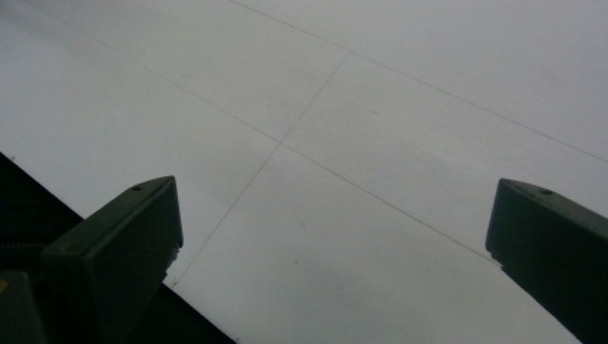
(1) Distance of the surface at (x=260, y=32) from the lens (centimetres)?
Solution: 25.0 cm.
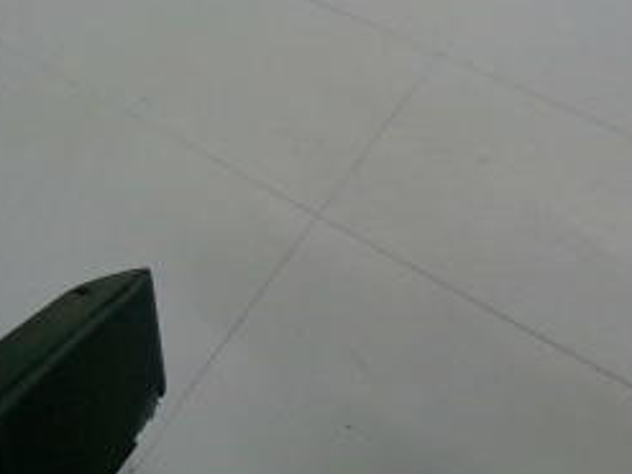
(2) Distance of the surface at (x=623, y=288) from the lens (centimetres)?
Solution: 18.4 cm.
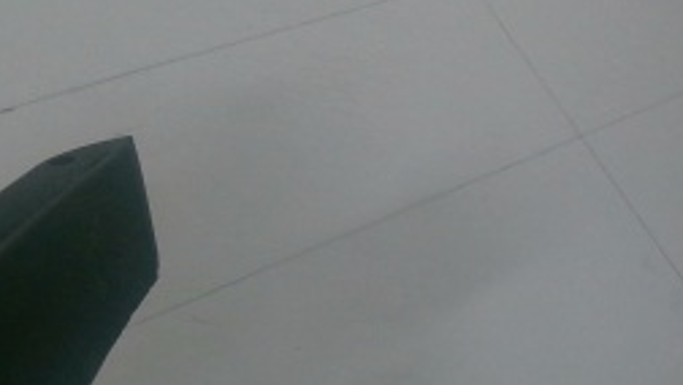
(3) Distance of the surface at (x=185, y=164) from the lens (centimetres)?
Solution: 21.5 cm.
